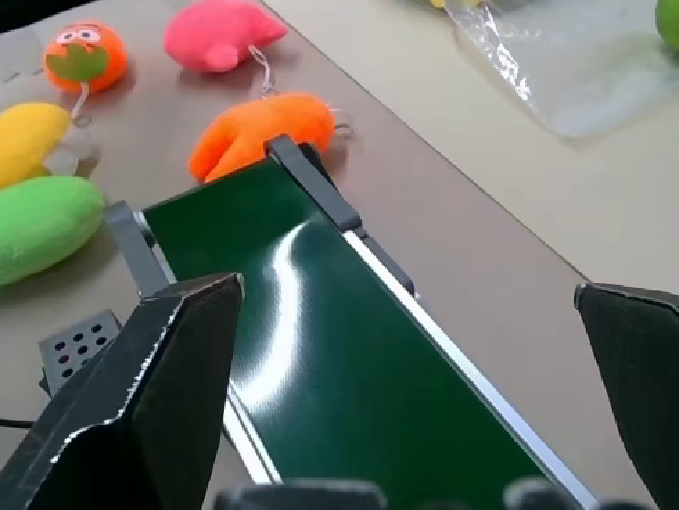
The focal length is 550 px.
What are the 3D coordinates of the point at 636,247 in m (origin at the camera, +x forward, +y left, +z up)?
(0.318, -0.178, 0.005)

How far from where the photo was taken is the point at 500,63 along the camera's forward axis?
1.514ft

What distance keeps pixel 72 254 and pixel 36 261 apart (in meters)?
0.04

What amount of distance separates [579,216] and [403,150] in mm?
134

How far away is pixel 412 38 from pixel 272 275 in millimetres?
347

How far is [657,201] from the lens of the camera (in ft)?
1.12

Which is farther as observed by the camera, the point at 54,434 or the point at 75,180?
the point at 75,180

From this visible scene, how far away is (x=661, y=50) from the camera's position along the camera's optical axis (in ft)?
1.47

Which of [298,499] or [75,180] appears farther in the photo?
[75,180]

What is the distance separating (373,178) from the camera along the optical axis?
0.39 m

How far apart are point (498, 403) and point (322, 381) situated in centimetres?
6.7

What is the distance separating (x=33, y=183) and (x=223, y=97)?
0.18m

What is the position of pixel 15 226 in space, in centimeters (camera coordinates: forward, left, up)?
(32.0, 18.2, 1.6)

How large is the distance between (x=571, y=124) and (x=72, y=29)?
0.42m

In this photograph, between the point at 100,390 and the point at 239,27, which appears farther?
the point at 239,27

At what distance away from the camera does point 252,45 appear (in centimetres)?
48.2

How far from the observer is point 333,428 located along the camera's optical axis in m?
0.20

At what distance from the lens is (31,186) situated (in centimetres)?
34.3

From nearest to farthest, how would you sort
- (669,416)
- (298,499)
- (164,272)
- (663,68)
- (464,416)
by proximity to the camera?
(298,499) < (669,416) < (464,416) < (164,272) < (663,68)

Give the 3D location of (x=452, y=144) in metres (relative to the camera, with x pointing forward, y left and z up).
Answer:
(0.403, -0.083, 0.081)

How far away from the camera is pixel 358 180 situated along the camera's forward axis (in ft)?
1.27

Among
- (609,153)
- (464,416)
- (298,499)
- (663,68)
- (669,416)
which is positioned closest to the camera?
(298,499)

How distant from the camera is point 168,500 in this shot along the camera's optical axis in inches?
2.59
